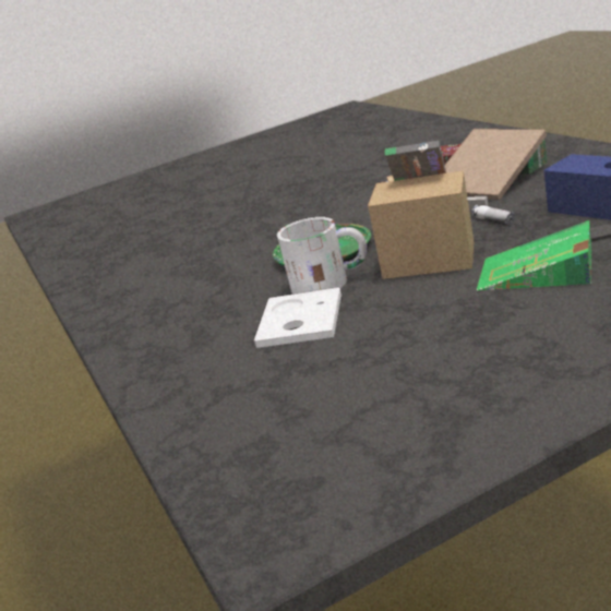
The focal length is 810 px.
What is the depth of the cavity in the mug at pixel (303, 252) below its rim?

Approximately 7.8 centimetres.

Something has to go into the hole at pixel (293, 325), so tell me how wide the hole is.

Approximately 2.7 centimetres.

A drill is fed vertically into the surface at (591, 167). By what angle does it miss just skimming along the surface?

Approximately 90°.

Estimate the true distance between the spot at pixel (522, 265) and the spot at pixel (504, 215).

Approximately 17.2 centimetres.

